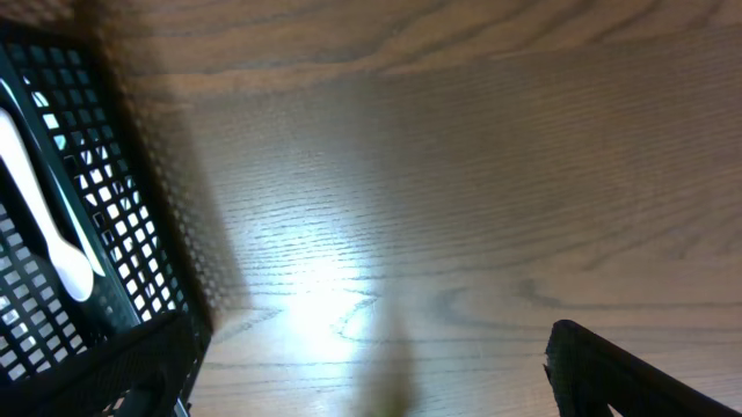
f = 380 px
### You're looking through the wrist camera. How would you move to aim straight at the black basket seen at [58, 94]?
left: 7.2 inches / up: 1.6 inches

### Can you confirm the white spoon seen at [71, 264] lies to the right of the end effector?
no

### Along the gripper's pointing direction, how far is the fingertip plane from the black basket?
6.0 inches

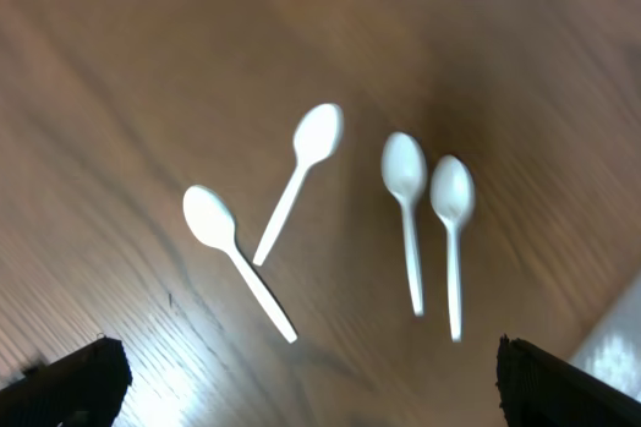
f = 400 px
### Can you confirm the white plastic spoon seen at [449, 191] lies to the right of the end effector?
yes

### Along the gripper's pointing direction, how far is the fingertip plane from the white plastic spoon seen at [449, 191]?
11.2 inches

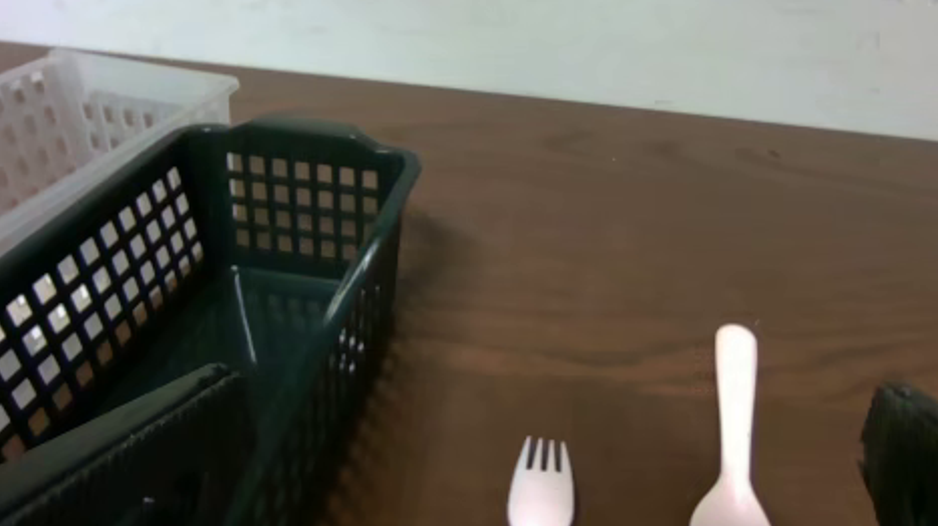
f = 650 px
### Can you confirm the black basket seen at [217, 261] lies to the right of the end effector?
no

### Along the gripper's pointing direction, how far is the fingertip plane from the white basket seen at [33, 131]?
10.7 inches

